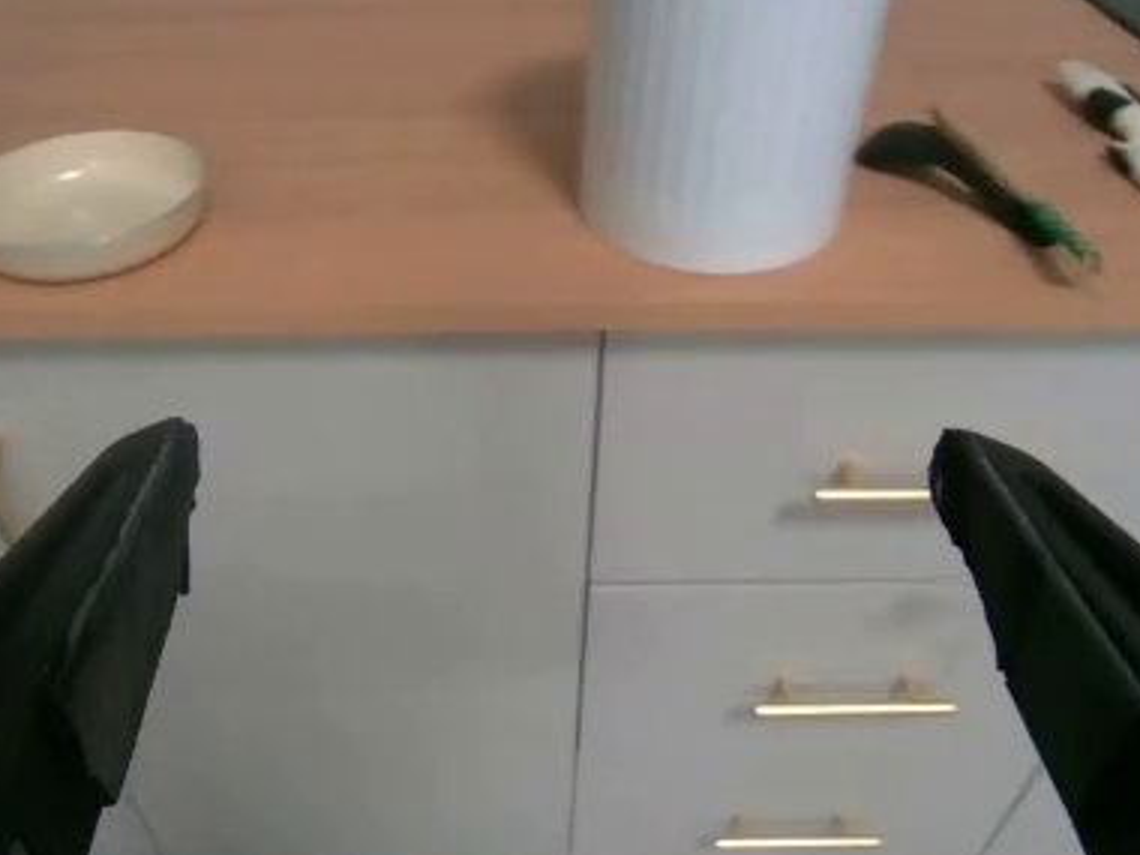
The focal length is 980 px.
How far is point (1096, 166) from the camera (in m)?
0.592
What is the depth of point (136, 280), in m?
0.513
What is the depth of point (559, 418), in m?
0.565
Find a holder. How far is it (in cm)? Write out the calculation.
Position in the image: (736, 97)
Edges: (585, 94), (861, 110)
Size in the image = √((861 - 585)² + (110 - 94)²) = 276 px
Actual size ≈ 13.8 cm
Depth = focal length · actual size / size in the image = 980 · 13.8 / 276 = 49.0 cm
